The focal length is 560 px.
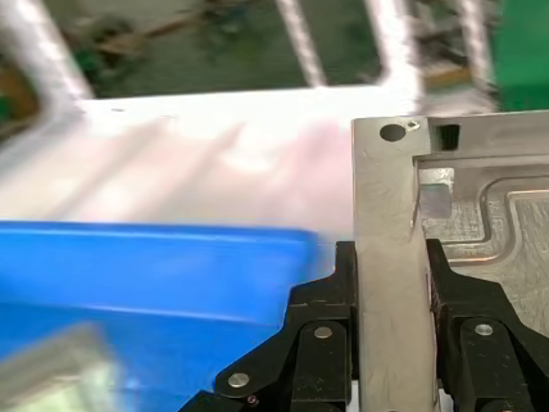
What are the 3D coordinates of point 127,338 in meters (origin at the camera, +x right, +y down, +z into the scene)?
(-0.113, 0.103, 0.446)

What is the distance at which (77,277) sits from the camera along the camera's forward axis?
1.576ft

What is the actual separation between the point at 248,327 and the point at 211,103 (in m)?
0.52

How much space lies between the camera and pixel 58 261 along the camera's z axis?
0.48m

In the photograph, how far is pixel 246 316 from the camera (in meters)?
0.42

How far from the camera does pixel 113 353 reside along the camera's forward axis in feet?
1.43

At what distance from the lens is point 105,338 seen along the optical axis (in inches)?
17.84

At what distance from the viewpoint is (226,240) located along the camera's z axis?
1.280 feet

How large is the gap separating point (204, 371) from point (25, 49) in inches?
26.92

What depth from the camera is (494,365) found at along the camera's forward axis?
0.10 m

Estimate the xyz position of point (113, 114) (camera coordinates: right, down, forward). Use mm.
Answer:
(-252, -143, 944)

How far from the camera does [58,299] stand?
0.51 metres

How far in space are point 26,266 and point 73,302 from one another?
4.8cm

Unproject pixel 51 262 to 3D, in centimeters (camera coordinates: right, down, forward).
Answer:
(-18.0, 4.7, 48.1)

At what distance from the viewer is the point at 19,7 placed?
0.86 meters
